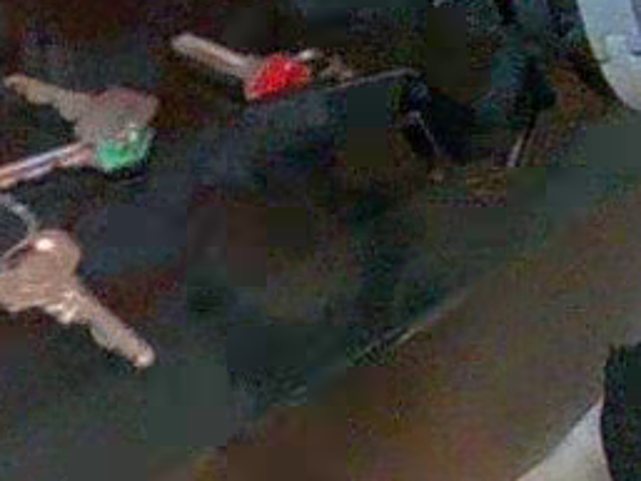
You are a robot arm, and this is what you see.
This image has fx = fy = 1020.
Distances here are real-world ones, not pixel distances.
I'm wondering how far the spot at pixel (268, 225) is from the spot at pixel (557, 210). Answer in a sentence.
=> Between the spot at pixel (557, 210) and the spot at pixel (268, 225), the distance is 8.8 cm.
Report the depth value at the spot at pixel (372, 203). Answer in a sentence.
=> The distance between the lens and the spot at pixel (372, 203) is 30.9 cm.
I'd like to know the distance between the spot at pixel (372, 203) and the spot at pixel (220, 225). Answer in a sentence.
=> As the crow flies, the spot at pixel (372, 203) to the spot at pixel (220, 225) is 4.6 cm.
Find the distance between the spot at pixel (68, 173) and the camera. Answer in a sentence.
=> In this image, the depth of the spot at pixel (68, 173) is roughly 30.8 cm.
